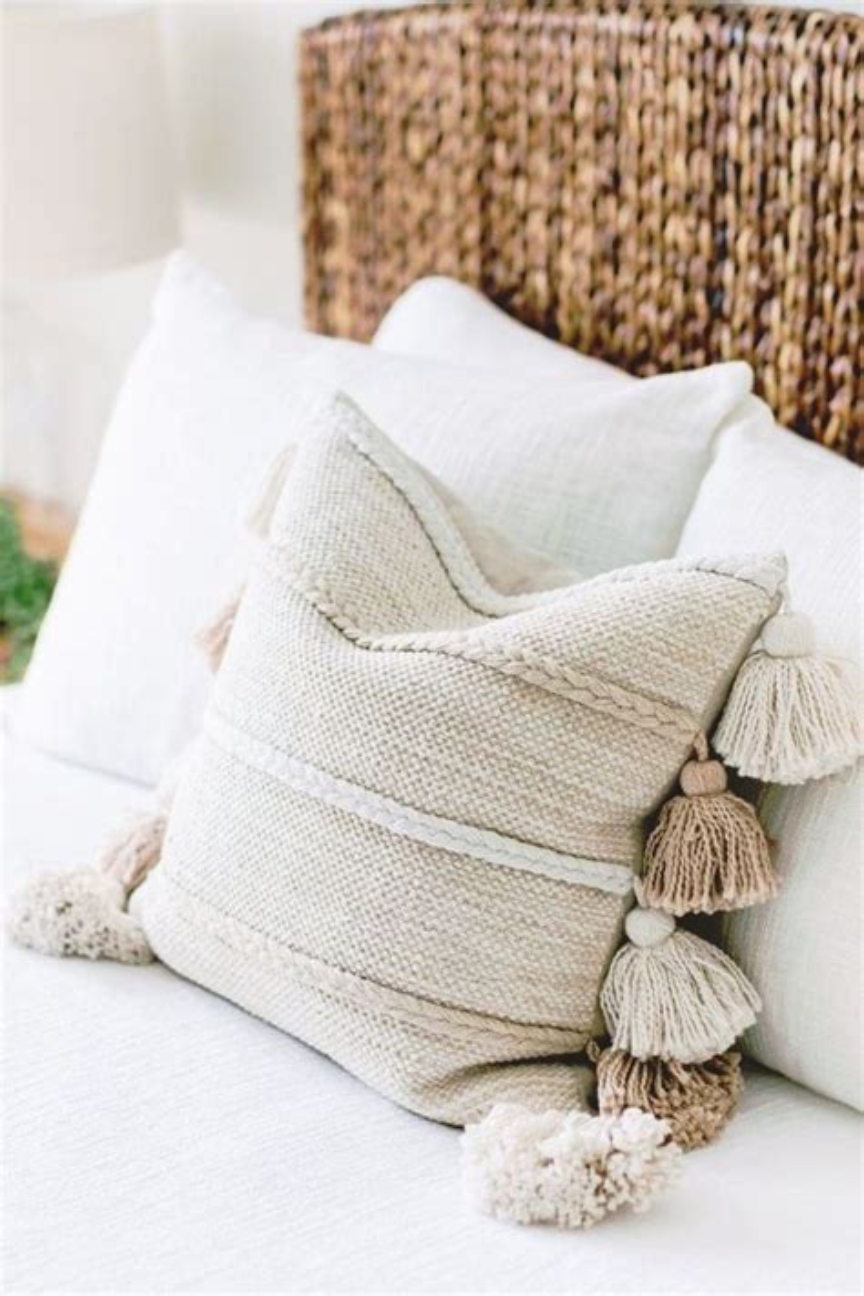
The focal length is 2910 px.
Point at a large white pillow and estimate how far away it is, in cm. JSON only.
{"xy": [228, 442], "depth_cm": 261.8}
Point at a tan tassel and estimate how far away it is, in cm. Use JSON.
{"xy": [706, 848], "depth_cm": 206.7}
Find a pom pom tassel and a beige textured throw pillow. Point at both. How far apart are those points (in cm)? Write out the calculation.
Pom pom tassel: pixel (565, 1165), depth ≈ 198.5 cm
Beige textured throw pillow: pixel (434, 782), depth ≈ 207.5 cm
Difference across the image ≈ 27.2 cm
Depth difference = 207.5 − 198.5 = 9.0 cm
Straight-line distance = √(difference across the image² + depth difference²) = √(27.2² + 9.0²) = 28.7 cm
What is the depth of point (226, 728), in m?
2.22
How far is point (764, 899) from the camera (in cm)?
207.7
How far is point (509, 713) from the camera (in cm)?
206.2
